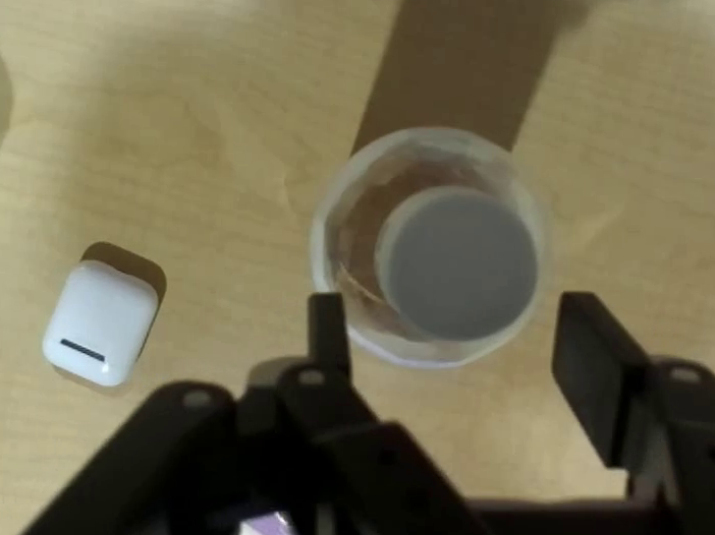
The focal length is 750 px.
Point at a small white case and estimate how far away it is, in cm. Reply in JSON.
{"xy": [103, 314], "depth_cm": 34.2}
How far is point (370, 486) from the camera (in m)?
0.091
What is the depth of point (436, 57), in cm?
34.5
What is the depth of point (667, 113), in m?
0.341
